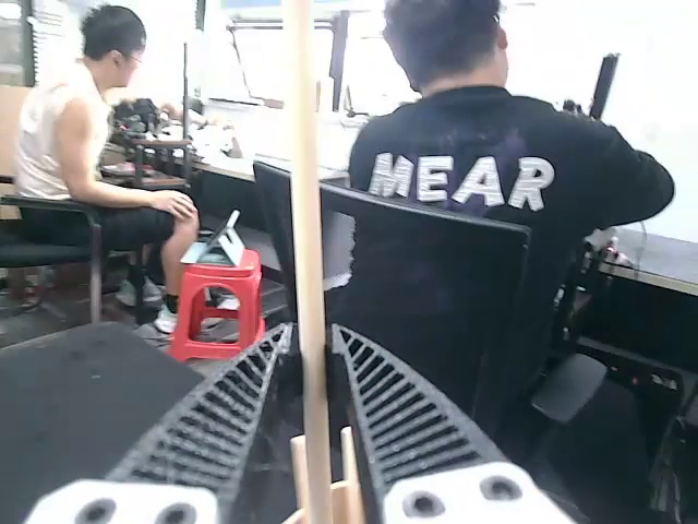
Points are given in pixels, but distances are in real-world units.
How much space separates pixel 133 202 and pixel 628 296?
153.0 centimetres

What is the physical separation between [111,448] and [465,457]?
0.467m

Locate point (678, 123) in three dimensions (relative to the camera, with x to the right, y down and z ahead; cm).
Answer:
(107.1, -41.7, 158.0)

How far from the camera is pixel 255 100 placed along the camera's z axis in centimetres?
251.0

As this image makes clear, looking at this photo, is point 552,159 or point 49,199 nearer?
point 552,159

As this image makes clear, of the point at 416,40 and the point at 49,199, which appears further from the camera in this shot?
the point at 49,199

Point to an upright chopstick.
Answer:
(305, 218)

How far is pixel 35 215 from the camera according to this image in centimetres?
155.5

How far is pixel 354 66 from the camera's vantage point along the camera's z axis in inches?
96.44

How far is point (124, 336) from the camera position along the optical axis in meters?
0.639

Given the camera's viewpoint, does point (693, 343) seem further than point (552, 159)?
Yes

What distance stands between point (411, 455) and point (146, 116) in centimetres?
198.7

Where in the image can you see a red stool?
[218,300]

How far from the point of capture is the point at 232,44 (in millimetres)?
2493

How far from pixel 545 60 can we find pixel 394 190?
53.26 inches

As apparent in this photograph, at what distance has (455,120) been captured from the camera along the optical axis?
67.2cm

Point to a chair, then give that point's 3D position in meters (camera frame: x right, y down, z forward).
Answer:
(436, 283), at (0.121, 0.037, 0.636)

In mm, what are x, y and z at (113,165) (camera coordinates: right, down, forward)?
(-855, -334, 1857)

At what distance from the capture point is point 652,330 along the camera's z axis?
1.282m

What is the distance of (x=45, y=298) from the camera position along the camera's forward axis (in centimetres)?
200.3
